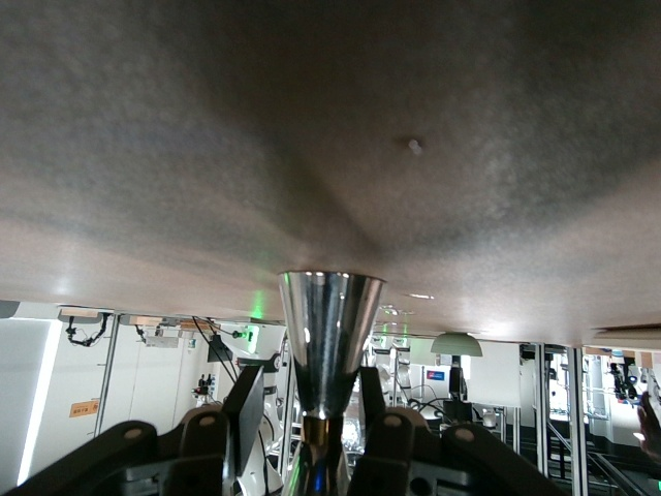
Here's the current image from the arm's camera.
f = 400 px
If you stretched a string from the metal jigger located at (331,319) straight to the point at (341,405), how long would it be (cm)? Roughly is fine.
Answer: The metal jigger located at (331,319) and the point at (341,405) are 3 centimetres apart.
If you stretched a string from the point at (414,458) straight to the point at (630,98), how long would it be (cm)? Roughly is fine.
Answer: The point at (414,458) and the point at (630,98) are 10 centimetres apart.
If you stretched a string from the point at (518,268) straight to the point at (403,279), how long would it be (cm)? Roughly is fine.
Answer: The point at (518,268) and the point at (403,279) are 4 centimetres apart.
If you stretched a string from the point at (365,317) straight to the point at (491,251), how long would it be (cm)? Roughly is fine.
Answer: The point at (365,317) and the point at (491,251) are 6 centimetres apart.
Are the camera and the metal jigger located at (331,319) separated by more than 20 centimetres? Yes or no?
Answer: No
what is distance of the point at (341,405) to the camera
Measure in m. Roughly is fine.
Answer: Relative to the camera, the point at (341,405) sits at a depth of 0.14 metres.
